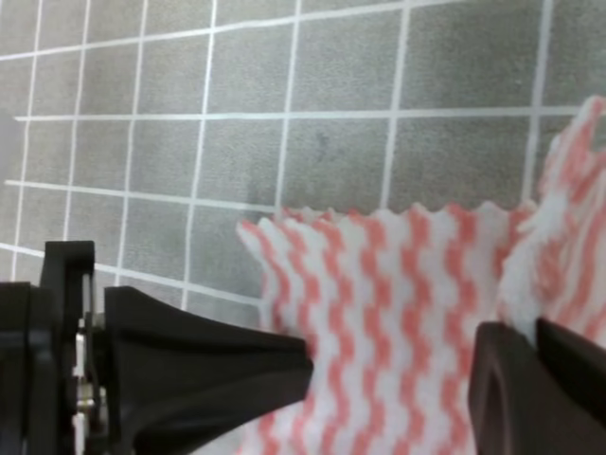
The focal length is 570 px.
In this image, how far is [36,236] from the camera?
1.088 ft

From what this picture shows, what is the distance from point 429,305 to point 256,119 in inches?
4.18

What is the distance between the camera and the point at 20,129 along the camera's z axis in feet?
1.135

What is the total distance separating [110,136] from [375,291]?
0.560 feet

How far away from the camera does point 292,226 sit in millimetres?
221

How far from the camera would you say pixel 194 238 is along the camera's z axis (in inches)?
10.13

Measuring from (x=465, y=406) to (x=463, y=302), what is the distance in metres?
0.032

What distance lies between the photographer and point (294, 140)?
0.228 m

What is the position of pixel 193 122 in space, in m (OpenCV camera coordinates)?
(-0.045, -0.055, 0.261)

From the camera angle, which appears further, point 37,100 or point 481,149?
point 37,100

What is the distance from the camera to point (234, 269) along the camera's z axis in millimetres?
243

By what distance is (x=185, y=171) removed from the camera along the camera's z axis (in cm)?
26.3

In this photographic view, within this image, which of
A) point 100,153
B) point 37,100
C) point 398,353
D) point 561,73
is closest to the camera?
point 561,73

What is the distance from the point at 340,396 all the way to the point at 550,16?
0.140 metres

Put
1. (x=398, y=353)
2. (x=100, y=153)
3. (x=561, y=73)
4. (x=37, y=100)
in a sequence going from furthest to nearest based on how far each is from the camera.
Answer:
(x=37, y=100) → (x=100, y=153) → (x=398, y=353) → (x=561, y=73)

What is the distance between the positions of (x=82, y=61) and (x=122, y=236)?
0.102 m

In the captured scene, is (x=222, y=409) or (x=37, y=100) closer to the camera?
(x=222, y=409)

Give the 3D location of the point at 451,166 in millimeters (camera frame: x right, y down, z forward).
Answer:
(52, -26, 191)

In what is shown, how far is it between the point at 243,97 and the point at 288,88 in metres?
0.023

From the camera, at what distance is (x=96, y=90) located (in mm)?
304

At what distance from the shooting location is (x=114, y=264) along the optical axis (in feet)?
0.952

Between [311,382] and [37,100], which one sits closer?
[311,382]

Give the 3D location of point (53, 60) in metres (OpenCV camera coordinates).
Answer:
(-0.136, -0.104, 0.329)
